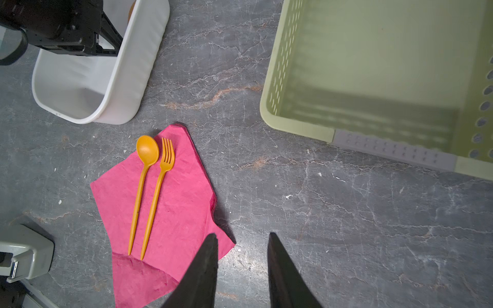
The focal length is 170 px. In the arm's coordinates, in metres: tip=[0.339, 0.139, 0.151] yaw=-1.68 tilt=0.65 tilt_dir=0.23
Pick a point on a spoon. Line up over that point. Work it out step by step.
Spoon: pixel (148, 150)
Spot straight below the gripper: (265, 203)
Error right in the picture ≈ -0.175 m
Error up in the picture ≈ 0.069 m
Picture right, in the arm's axes = (cos(yaw), sin(yaw)) = (cos(-1.68), sin(-1.68)) = (-0.109, -0.994)
Picture up, in the arm's axes = (-sin(yaw), cos(yaw)) = (0.994, -0.109)
Move = error right * picture right + error up * picture up = -0.175 * (-0.109, -0.994) + 0.069 * (0.994, -0.109) = (0.088, 0.166) m
Goal = tip + move = (0.339, 0.139) + (0.088, 0.166) = (0.427, 0.305) m
Distance to move = sqrt(0.088^2 + 0.166^2) = 0.188 m
Lined up to begin with (within 0.02 m)? 0.188 >= 0.02, so no
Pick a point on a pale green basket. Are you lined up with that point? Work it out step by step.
Pale green basket: pixel (379, 80)
Spot straight below the gripper: (265, 203)
Error right in the picture ≈ 0.141 m
Error up in the picture ≈ 0.139 m
Picture right, in the arm's axes = (cos(yaw), sin(yaw)) = (cos(-1.68), sin(-1.68)) = (-0.109, -0.994)
Picture up, in the arm's axes = (-sin(yaw), cos(yaw)) = (0.994, -0.109)
Move = error right * picture right + error up * picture up = 0.141 * (-0.109, -0.994) + 0.139 * (0.994, -0.109) = (0.123, -0.155) m
Goal = tip + move = (0.339, 0.139) + (0.123, -0.155) = (0.462, -0.016) m
Distance to move = sqrt(0.123^2 + (-0.155)^2) = 0.198 m
Lined up (within 0.02 m)? 0.198 >= 0.02, so no
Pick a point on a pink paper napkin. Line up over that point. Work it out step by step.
Pink paper napkin: pixel (144, 279)
Spot straight below the gripper: (265, 203)
Error right in the picture ≈ -0.177 m
Error up in the picture ≈ -0.106 m
Picture right, in the arm's axes = (cos(yaw), sin(yaw)) = (cos(-1.68), sin(-1.68)) = (-0.109, -0.994)
Picture up, in the arm's axes = (-sin(yaw), cos(yaw)) = (0.994, -0.109)
Move = error right * picture right + error up * picture up = -0.177 * (-0.109, -0.994) + (-0.106) * (0.994, -0.109) = (-0.086, 0.187) m
Goal = tip + move = (0.339, 0.139) + (-0.086, 0.187) = (0.253, 0.326) m
Distance to move = sqrt((-0.086)^2 + 0.187^2) = 0.206 m
Lined up to begin with (within 0.02 m)? 0.206 >= 0.02, so no
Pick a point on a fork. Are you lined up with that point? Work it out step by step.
Fork: pixel (167, 164)
Spot straight below the gripper: (265, 203)
Error right in the picture ≈ -0.148 m
Error up in the picture ≈ 0.050 m
Picture right, in the arm's axes = (cos(yaw), sin(yaw)) = (cos(-1.68), sin(-1.68)) = (-0.109, -0.994)
Picture up, in the arm's axes = (-sin(yaw), cos(yaw)) = (0.994, -0.109)
Move = error right * picture right + error up * picture up = -0.148 * (-0.109, -0.994) + 0.050 * (0.994, -0.109) = (0.066, 0.142) m
Goal = tip + move = (0.339, 0.139) + (0.066, 0.142) = (0.405, 0.281) m
Distance to move = sqrt(0.066^2 + 0.142^2) = 0.157 m
Lined up (within 0.02 m)? 0.157 >= 0.02, so no
